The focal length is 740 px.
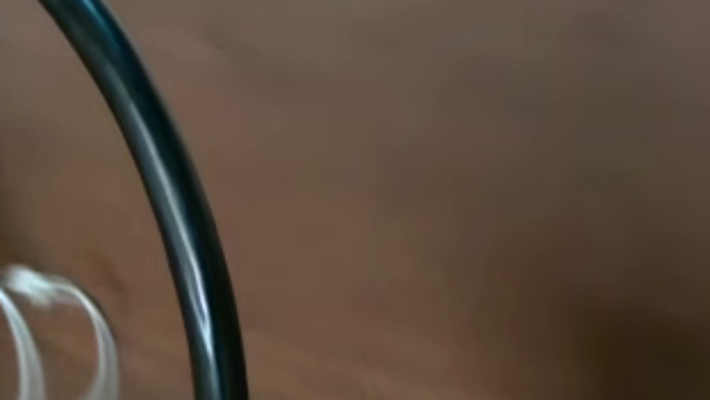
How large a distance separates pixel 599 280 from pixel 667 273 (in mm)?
33

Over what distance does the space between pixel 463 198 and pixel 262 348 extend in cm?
14.3

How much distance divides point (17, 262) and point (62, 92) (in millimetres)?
143

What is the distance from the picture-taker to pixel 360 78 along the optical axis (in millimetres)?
497

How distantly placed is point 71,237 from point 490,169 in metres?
0.257

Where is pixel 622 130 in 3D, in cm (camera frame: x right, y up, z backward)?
(14.8, 3.9, -45.9)

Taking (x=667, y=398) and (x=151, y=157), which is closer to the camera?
(x=151, y=157)

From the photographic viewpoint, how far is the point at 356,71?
0.501 meters

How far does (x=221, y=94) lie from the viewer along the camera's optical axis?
1.639 ft

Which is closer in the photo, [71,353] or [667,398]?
[667,398]

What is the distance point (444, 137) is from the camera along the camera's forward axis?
0.466 m

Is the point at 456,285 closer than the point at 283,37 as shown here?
Yes

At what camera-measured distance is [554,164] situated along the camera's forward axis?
17.68 inches

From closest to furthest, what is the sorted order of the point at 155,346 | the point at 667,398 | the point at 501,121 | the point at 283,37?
the point at 667,398 → the point at 155,346 → the point at 501,121 → the point at 283,37

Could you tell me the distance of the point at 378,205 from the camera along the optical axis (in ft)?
1.448

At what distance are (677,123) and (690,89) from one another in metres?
0.027

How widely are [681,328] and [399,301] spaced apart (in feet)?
0.439

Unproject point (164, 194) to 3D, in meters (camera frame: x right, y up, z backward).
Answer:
(-0.021, 0.001, -0.080)

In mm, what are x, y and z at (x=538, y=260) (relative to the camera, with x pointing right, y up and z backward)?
(94, -33, -416)

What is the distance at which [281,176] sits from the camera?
0.458 m

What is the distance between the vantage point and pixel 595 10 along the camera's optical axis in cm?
51.3

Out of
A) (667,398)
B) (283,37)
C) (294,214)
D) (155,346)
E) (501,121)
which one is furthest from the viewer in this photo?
(283,37)

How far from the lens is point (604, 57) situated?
1.609 feet
